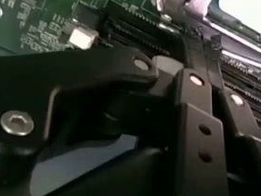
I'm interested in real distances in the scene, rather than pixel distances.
Q: Calculate the distance from the point at (144, 96) to the point at (72, 105).
A: Roughly 2.3 cm
Q: Depth reading at the point at (184, 106)?
A: Roughly 9.8 cm
Q: Report the point-to-point distance between the point at (184, 106) and the point at (145, 85).
A: Roughly 1.6 cm
Q: The point at (145, 85) is how far from the camera?
A: Roughly 10.9 cm
Q: Can you tell if the point at (144, 96) is more than 18 cm away from the camera? True or false?
A: False
Q: I'm trying to tell which is farther from the camera, the point at (72, 105) or the point at (92, 191).
A: The point at (72, 105)
